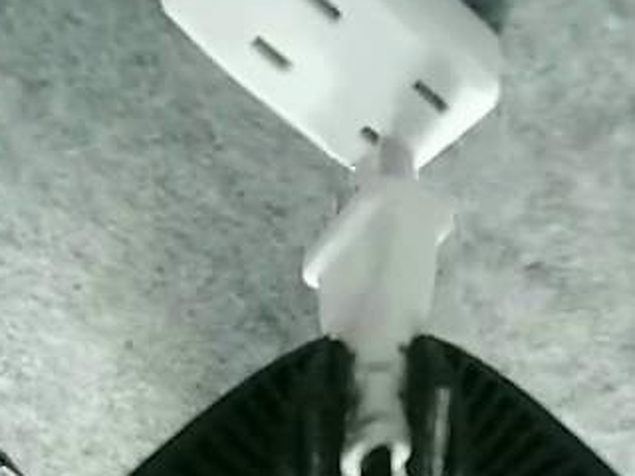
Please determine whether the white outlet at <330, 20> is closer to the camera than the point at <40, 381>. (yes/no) yes
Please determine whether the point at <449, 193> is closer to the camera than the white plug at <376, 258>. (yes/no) no
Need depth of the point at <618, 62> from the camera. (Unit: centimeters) 14.5 cm
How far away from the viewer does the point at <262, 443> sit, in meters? 0.107 m
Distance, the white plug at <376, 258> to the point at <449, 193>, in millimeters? 47 mm
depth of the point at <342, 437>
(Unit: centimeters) 11.5 cm
